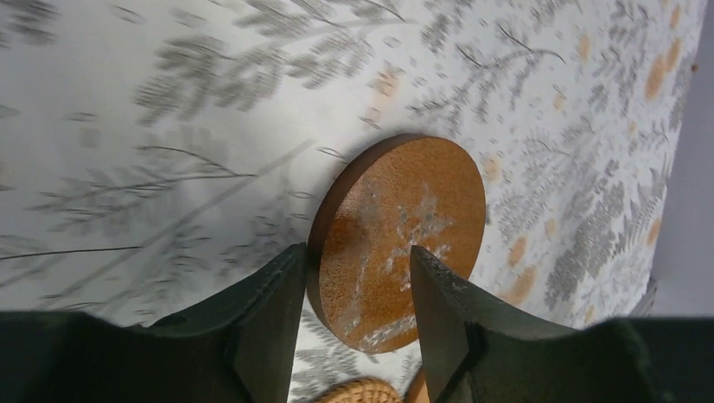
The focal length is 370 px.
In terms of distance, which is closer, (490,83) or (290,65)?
(290,65)

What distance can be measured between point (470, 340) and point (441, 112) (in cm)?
13.6

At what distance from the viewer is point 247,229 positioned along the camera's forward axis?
5.38 inches

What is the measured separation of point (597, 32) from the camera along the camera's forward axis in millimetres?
255

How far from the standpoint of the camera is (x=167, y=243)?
0.397ft

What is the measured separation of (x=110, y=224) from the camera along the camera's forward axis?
0.110m

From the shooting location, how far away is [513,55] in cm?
20.5

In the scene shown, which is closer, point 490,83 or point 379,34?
point 379,34

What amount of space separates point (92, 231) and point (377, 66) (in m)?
0.115

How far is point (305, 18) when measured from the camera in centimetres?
12.9

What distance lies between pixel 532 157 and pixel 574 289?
19.1cm

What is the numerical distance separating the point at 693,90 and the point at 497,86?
0.386 m

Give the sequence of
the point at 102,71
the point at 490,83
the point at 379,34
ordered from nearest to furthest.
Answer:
the point at 102,71 < the point at 379,34 < the point at 490,83

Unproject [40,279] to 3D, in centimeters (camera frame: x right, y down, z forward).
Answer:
(-8.8, 2.2, 10.3)

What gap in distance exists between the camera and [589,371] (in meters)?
0.038

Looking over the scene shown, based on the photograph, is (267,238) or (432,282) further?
(267,238)

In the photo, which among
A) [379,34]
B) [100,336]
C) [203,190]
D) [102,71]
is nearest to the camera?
[100,336]

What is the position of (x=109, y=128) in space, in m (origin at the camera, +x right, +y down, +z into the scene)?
(-0.069, -0.020, 0.104)

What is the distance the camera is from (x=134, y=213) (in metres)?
0.113

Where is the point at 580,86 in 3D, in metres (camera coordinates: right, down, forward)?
(0.158, -0.081, 0.260)

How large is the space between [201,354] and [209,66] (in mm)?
92

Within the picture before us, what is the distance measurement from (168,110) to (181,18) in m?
0.026

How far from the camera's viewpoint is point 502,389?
0.057m
